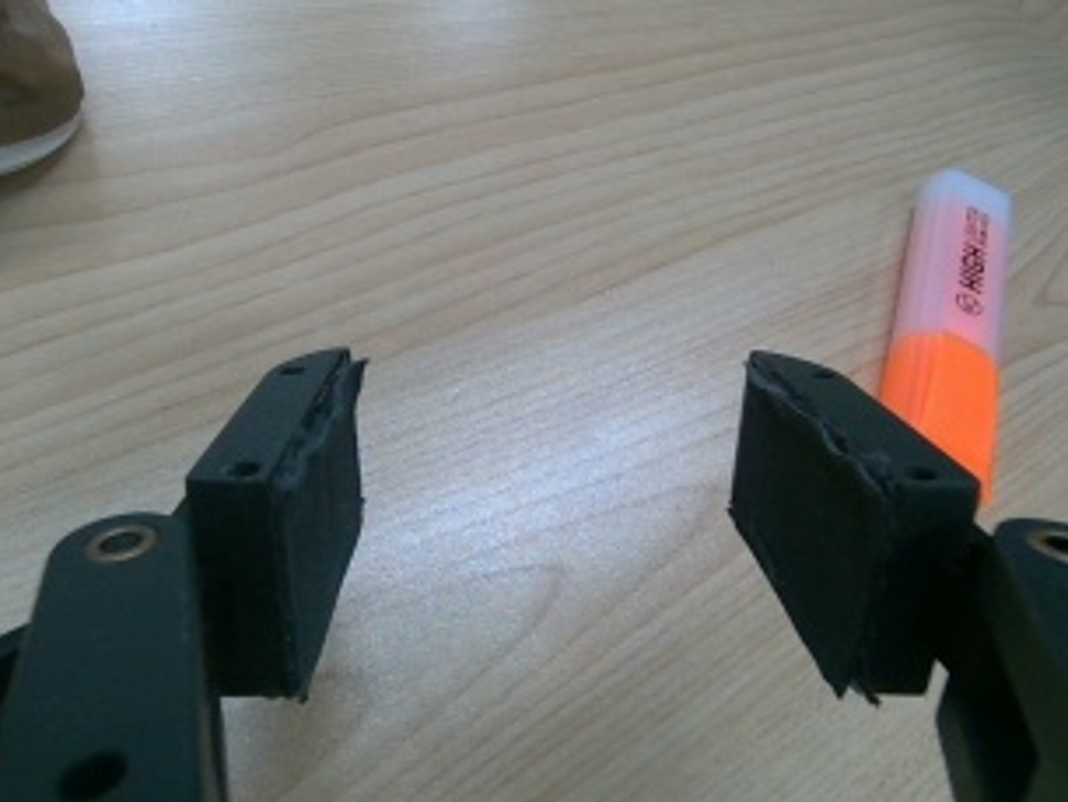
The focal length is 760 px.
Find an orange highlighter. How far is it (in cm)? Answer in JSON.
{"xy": [940, 376], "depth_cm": 17.4}
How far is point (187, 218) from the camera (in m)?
0.169
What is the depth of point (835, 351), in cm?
19.1
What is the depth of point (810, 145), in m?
0.243
